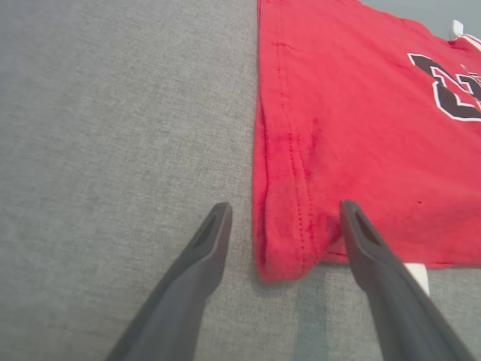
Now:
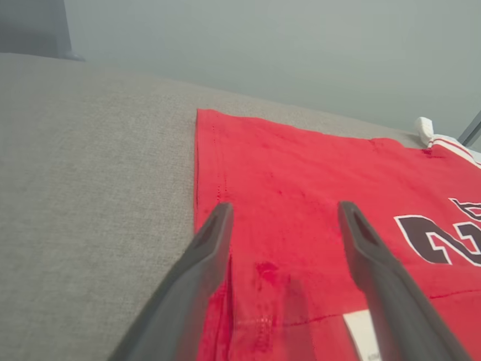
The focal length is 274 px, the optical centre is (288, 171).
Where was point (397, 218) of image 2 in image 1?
[412, 57]
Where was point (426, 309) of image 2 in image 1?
on the gripper
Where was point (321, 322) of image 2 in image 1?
[343, 70]
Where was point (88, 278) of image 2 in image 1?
[192, 12]
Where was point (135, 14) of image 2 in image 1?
out of view
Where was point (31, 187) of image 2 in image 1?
out of view
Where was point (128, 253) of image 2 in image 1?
[216, 11]
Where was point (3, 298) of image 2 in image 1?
[141, 5]
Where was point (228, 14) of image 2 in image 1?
out of view
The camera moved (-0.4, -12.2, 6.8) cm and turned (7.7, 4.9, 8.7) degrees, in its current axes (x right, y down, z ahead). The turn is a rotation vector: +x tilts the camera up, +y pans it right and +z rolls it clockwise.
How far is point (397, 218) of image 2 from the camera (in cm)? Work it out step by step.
Match in image 1: (412, 57)
Lens distortion: small
Without the rotation = (412, 57) rotated by (-7.7, -4.9, -8.7) degrees = (365, 87)
Disparity in y = 87 - 218 = -131 px
Pixels from centre = 87 - 171 = -84 px
Depth = (focal length × move down - pixels from centre × move ahead) / disparity = (274 × (-12.2) - (-84) × 6.8) / (-131) = (-3342.8 - (-571.2)) / (-131) = -2771.6 / (-131) = 21.2 cm
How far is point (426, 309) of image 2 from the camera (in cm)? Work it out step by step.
Match in image 1: it moves with the camera, so can't triangulate
Depth ≈ 6.2 cm
